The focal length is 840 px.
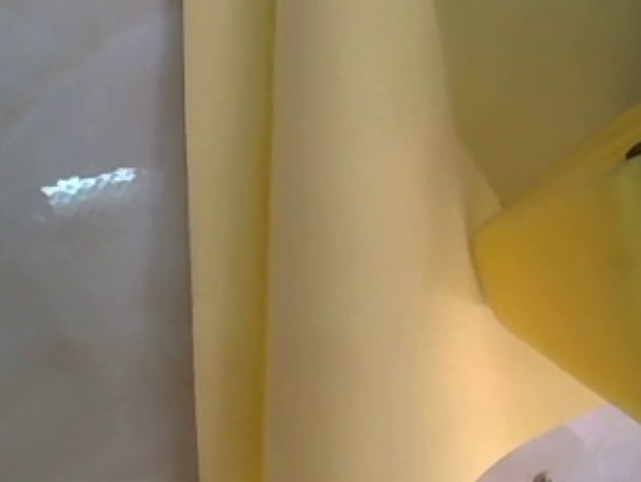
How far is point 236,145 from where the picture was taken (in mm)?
110

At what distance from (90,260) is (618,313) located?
6.3 cm

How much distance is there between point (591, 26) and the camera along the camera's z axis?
5.37 inches

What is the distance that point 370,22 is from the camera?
0.115 m

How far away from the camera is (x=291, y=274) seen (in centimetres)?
11.3

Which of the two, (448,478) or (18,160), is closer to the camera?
(18,160)

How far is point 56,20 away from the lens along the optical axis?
0.101 m

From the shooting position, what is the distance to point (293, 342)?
0.372ft

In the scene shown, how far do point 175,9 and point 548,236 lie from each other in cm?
5.4

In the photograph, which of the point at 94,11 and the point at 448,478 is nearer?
the point at 94,11

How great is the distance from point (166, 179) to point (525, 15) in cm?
6.2

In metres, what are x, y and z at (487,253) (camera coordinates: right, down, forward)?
(0.024, 0.002, 0.119)

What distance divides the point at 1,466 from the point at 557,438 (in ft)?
0.293

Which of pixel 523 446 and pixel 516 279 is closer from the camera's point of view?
pixel 516 279

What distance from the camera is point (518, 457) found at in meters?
0.137

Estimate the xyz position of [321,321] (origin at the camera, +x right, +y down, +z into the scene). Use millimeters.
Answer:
(0, 11, 114)

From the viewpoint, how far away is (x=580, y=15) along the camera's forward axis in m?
0.136

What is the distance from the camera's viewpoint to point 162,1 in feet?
0.349

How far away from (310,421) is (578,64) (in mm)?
72

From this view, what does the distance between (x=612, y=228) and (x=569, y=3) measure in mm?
62

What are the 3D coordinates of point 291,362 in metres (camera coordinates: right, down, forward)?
(-0.004, 0.017, 0.113)
